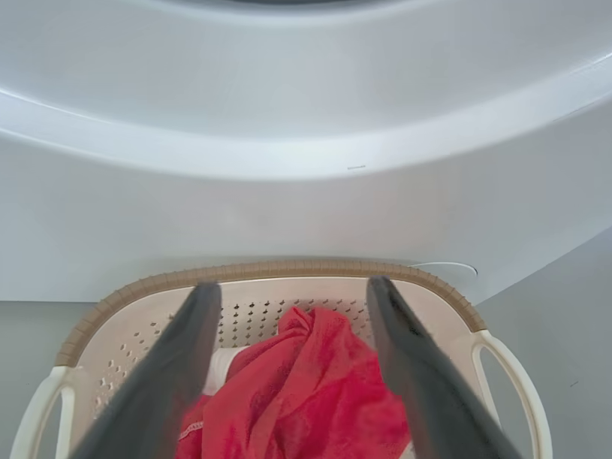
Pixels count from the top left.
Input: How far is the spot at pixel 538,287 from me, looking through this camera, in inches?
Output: 18.0 in
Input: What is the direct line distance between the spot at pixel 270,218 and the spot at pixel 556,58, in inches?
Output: 6.2 in
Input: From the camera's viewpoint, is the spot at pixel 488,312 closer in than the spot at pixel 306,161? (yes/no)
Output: no
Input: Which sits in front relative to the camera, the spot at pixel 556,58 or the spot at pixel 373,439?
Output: the spot at pixel 556,58
